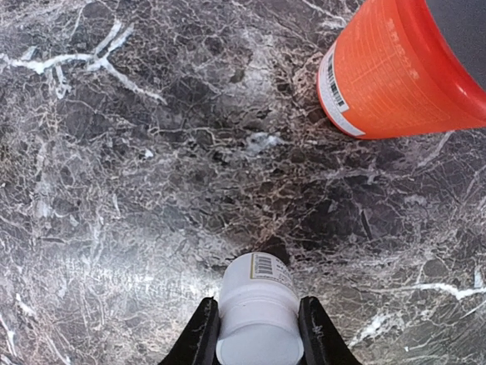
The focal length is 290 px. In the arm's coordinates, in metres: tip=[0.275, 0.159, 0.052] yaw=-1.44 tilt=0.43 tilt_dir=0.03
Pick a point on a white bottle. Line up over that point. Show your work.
White bottle: pixel (260, 302)
Spot straight below the gripper: (259, 310)
Offset right in the image ~ 0.000 m
Offset up in the image ~ 0.008 m
Image right, in the arm's axes = (cos(yaw), sin(yaw)) = (cos(-1.44), sin(-1.44)) = (0.130, -0.991)
Image up, in the arm's axes = (-sin(yaw), cos(yaw)) = (0.991, 0.130)
Move = offset right * image right + offset up * image up = 0.000 * (0.130, -0.991) + 0.008 * (0.991, 0.130) = (0.008, 0.001) m
New position = tip + move = (0.275, 0.159) + (0.008, 0.001) = (0.283, 0.160) m
Distance to move = sqrt(0.008**2 + 0.001**2) = 0.008 m
Lined up before moving (within 0.02 m)? 0.008 < 0.02, so yes
